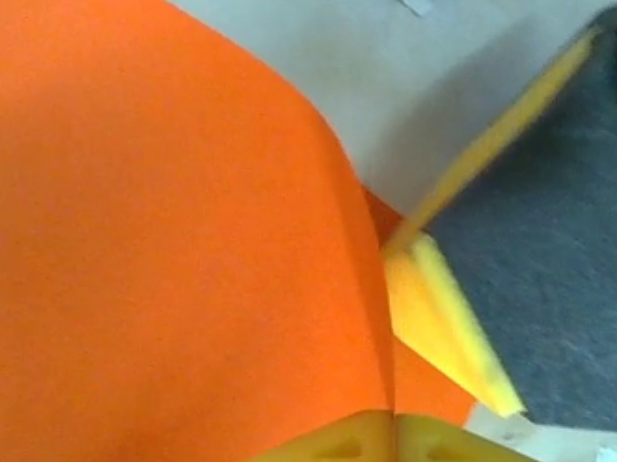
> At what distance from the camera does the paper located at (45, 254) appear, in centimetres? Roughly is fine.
Along the camera's viewing axis, the paper located at (45, 254) is 12 centimetres out.
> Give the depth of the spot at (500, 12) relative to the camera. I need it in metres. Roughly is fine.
From the viewpoint of this photo, the spot at (500, 12) is 0.17 metres away.
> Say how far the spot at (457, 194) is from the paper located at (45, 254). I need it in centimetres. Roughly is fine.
Taking depth into account, the spot at (457, 194) and the paper located at (45, 254) are 7 centimetres apart.
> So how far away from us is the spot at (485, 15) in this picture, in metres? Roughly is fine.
The distance between the lens and the spot at (485, 15) is 0.16 metres.
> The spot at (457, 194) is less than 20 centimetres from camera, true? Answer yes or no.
yes
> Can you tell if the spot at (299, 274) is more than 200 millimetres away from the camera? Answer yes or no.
no
